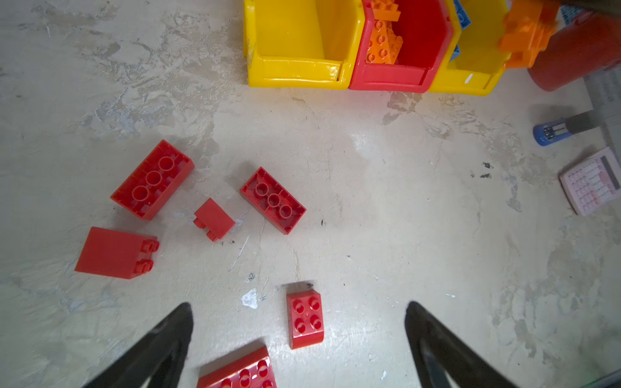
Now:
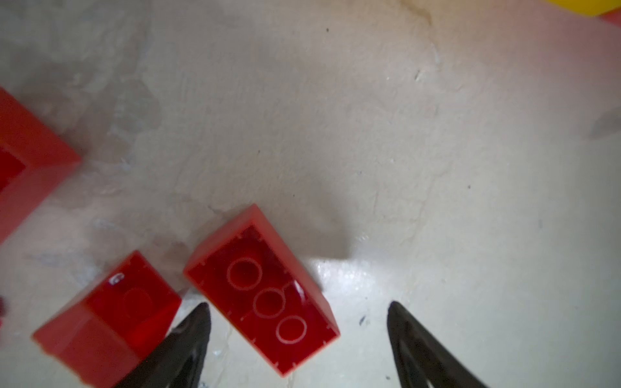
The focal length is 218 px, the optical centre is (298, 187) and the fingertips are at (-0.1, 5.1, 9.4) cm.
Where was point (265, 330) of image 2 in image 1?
[274, 212]
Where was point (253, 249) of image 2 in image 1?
[263, 179]
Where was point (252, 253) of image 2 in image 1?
[264, 180]
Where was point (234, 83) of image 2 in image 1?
[243, 133]
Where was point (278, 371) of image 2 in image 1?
[285, 231]
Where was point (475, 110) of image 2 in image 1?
[333, 124]
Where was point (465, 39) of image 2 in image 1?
[319, 104]
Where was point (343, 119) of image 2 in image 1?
[284, 136]
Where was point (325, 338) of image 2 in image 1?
[301, 212]
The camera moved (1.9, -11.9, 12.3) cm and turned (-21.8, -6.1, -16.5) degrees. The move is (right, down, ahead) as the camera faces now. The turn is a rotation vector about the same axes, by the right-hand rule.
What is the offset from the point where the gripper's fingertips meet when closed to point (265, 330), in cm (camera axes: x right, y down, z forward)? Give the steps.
In image 1: (274, 212)
Lens distortion: small
Without the rotation = (274, 212) rotated by (21.8, 6.1, 16.5) degrees = (303, 124)
Parallax in y = 124 - 330 = -206 px
Pixels from centre = 124 - 187 = -63 px
Depth = (focal length × move down - pixels from centre × move ahead) / parallax = (218 × (-11.9) - (-63) × 12.3) / (-206) = (-2594.2 - (-774.9)) / (-206) = -1819.3 / (-206) = 8.8 cm
Right of the camera ≈ -1.4 cm
Down from the camera ≈ 5.4 cm
From the fingertips = (right, down, depth) - fingertips = (-1.4, 5.4, 8.8) - (-0.1, 5.1, 9.4) = (-1.3, 0.3, -0.6) cm
Between the fingers? yes
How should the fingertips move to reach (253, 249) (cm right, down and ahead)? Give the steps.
In image 1: (263, 179)
Lens distortion: small
Without the rotation = (263, 179) rotated by (21.8, 6.1, 16.5) degrees = (301, 85)
Parallax in y = 85 - 249 = -164 px
Pixels from centre = 85 - 187 = -102 px
Depth = (focal length × move down - pixels from centre × move ahead) / parallax = (218 × (-11.9) - (-102) × 12.3) / (-164) = (-2594.2 - (-1254.6)) / (-164) = -1339.6 / (-164) = 8.2 cm
Right of the camera = (x - centre x) × depth / focal length = (253 - 298) × 8.2 / 218 = -1.7 cm
Down from the camera = (y - centre y) × depth / focal length = (249 - 187) × 8.2 / 218 = 2.3 cm
From the fingertips = (right, down, depth) - fingertips = (-1.7, 2.3, 8.2) - (-0.1, 5.1, 9.4) = (-1.6, -2.8, -1.2) cm
Between the fingers? no
